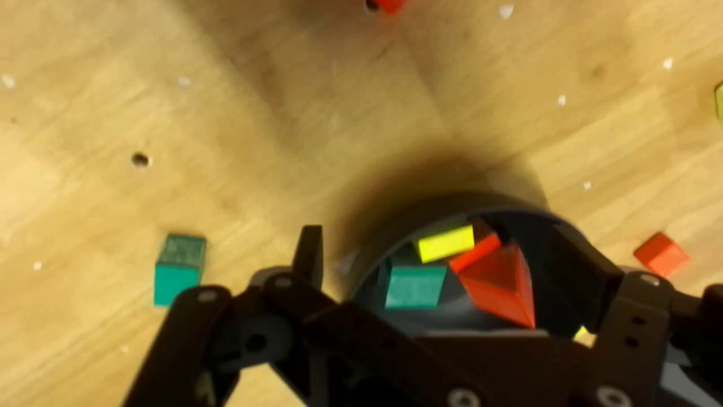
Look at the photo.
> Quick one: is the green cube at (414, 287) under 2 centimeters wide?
nope
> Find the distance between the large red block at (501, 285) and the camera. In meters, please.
about 0.268 meters
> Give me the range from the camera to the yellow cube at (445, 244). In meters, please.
about 0.269 meters
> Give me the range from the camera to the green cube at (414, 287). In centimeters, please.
about 28.7 centimeters
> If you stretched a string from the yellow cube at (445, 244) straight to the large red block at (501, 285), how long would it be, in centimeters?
about 4.5 centimeters
